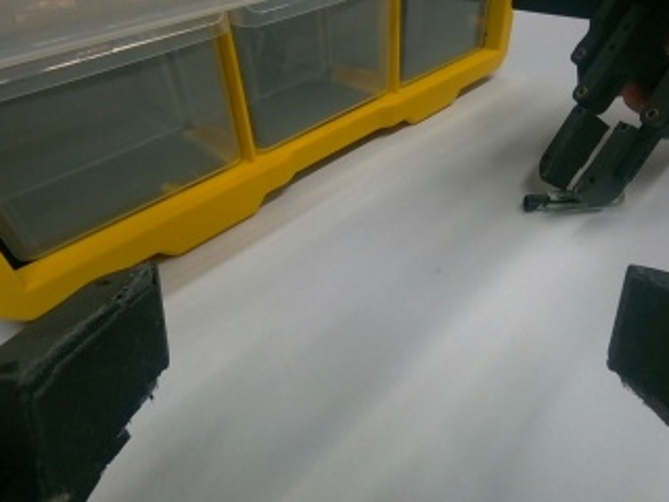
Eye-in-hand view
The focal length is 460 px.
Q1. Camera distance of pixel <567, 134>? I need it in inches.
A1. 9.1in

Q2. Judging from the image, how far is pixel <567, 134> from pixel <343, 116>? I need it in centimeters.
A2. 13.1cm

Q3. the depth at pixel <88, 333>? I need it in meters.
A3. 0.069m

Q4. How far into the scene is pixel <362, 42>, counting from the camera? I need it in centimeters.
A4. 27.2cm

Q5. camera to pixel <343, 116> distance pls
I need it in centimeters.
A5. 28.8cm

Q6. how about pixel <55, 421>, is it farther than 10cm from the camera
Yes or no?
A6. no

